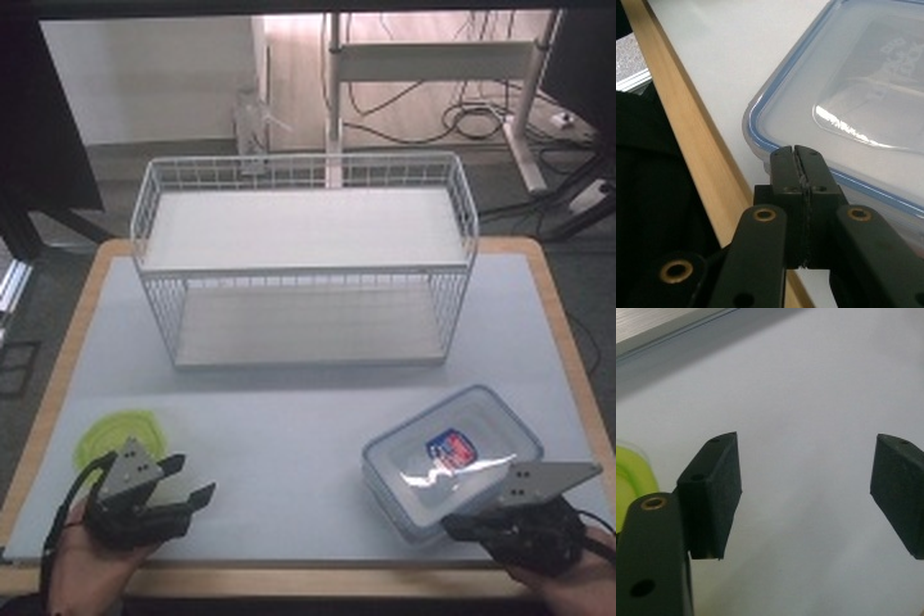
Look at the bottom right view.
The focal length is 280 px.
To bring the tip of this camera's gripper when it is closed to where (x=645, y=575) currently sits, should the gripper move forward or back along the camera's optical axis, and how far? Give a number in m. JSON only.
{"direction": "back", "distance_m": 0.059}

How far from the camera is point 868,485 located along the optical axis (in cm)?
16.7

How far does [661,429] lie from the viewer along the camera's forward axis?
0.632 feet

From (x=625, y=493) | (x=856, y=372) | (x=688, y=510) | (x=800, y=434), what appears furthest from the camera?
(x=856, y=372)

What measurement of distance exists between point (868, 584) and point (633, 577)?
0.12 m

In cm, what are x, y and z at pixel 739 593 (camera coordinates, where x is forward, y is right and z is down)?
(13.6, -1.4, 6.4)

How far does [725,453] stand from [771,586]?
0.08 meters

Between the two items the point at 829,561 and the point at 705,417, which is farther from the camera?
the point at 705,417

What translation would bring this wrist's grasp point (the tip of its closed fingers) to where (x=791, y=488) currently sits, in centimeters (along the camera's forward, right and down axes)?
(5.5, -0.4, 0.8)

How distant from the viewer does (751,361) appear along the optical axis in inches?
9.08

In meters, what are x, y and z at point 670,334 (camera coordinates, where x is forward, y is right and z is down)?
(0.243, -0.084, -0.109)

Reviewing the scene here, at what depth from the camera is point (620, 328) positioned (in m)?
0.23

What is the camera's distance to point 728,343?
24.4 centimetres

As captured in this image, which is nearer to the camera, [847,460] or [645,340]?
[847,460]

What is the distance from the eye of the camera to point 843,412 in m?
0.20

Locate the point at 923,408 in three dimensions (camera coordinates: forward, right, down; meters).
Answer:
(0.202, 0.116, -0.040)

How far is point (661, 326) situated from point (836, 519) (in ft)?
0.68

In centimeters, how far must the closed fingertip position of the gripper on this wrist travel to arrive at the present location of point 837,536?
5.5

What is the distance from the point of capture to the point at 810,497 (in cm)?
16.4

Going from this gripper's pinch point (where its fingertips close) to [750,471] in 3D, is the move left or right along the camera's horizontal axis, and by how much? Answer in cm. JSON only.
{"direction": "left", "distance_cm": 2.9}

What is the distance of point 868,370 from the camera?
0.737 ft

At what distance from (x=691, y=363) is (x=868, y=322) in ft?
0.56

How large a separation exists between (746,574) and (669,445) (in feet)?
0.32

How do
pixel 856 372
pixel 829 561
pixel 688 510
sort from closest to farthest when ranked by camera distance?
pixel 688 510
pixel 829 561
pixel 856 372

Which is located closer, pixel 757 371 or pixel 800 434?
pixel 800 434

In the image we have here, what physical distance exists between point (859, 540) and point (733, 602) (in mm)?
72

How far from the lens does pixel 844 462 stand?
176 mm
